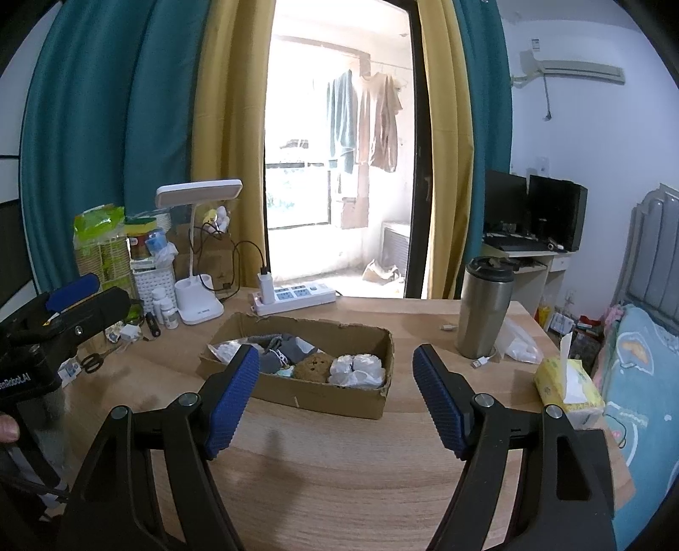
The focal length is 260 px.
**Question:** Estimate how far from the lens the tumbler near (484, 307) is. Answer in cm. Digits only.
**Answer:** 36.0

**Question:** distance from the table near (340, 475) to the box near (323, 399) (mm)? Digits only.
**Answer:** 100

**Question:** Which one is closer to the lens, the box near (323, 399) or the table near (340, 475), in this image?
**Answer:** table

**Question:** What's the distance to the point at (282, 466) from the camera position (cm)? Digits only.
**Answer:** 23.6

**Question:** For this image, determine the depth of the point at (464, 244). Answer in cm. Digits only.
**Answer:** 104.4

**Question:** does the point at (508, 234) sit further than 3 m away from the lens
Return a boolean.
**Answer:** false

